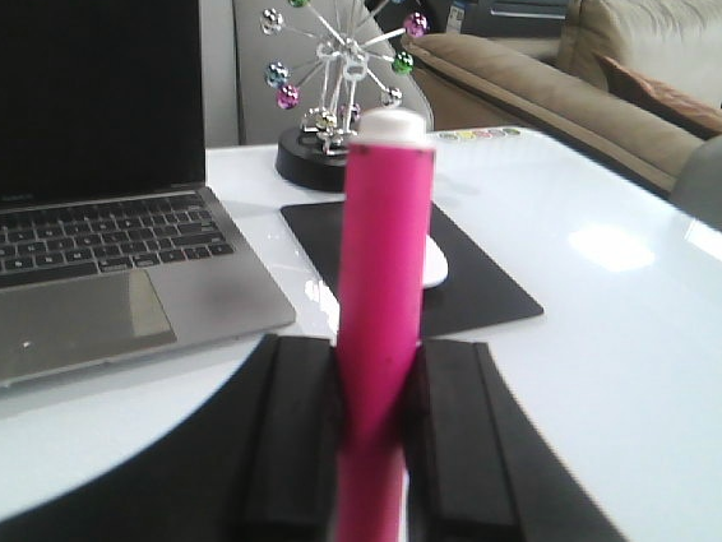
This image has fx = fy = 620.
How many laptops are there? There is one laptop.
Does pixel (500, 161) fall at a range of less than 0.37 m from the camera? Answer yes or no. No
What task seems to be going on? Holding up a stick-like object
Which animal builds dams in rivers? Beavers build dams in rivers.
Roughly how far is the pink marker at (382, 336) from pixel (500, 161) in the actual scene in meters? 0.705 m
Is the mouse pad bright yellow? No, it's black.
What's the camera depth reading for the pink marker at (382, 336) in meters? 0.104 m
